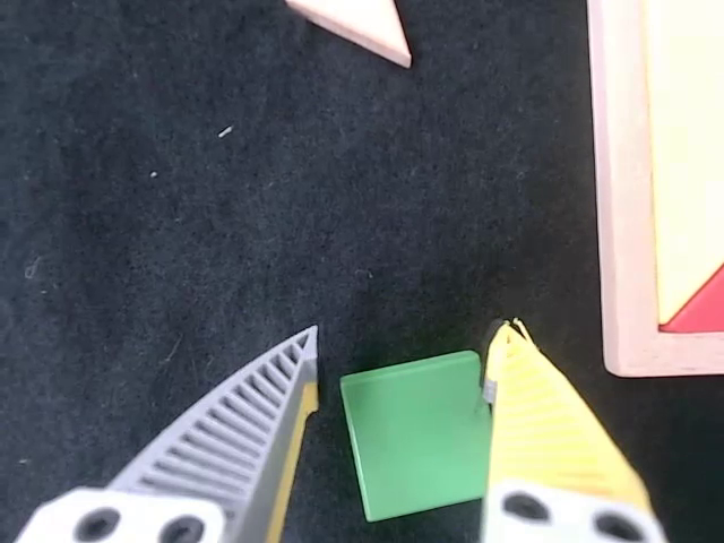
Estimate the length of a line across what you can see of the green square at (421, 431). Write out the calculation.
Actual size ≈ 3.5 cm
Edge pixels: (407, 363), (437, 507)
Apparent size = √((437 − 407)² + (507 − 363)²) = 147 px
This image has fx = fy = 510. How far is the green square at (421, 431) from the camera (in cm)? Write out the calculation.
Distance = focal length × actual size / apparent size = 510 × 3.5 / 147 = 12.1 cm
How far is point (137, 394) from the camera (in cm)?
13.7
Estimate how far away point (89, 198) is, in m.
0.135
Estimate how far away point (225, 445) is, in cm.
8.7
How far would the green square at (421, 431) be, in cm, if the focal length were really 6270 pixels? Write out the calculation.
Distance = focal length × actual size / apparent size = 6270 × 3.5 / 147 = 149.3 cm
